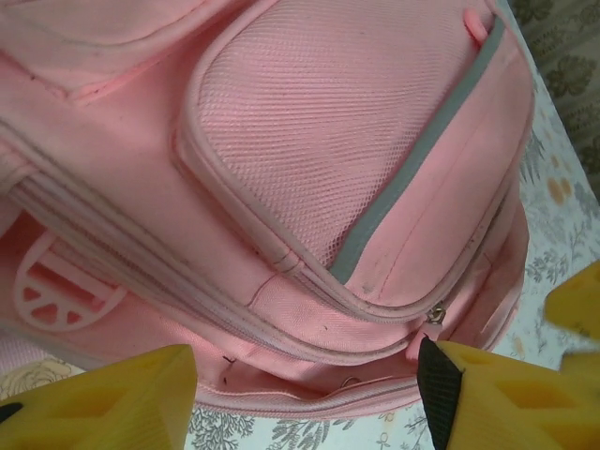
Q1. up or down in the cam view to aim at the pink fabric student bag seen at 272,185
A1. up

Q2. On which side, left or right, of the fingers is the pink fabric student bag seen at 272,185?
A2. left

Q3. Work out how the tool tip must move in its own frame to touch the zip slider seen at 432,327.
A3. right: 6.5 centimetres, down: 5.9 centimetres and forward: 7.8 centimetres

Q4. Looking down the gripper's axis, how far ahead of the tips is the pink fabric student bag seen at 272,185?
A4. 5.4 centimetres

